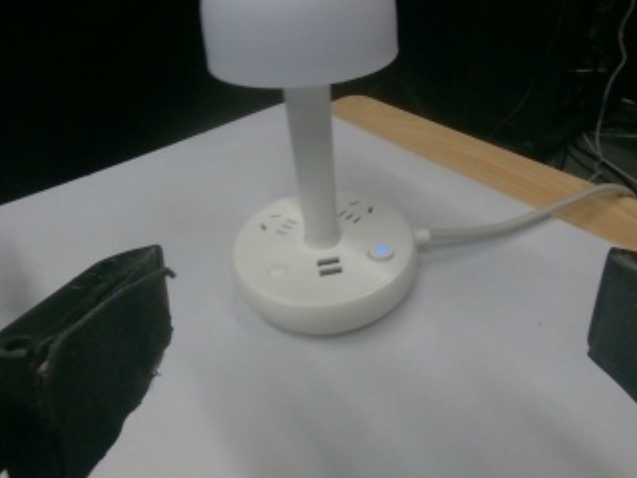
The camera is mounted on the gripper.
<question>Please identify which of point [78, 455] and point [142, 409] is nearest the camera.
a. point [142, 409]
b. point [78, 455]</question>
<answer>b</answer>
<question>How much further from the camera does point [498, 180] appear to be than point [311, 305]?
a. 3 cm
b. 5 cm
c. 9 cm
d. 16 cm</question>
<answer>d</answer>
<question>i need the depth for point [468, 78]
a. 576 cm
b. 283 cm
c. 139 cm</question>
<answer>c</answer>
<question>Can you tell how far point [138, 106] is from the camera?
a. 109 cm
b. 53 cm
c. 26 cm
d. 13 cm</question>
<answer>b</answer>
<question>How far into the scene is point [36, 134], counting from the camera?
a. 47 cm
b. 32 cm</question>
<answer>a</answer>
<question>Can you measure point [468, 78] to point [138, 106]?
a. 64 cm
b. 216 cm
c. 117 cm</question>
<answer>c</answer>
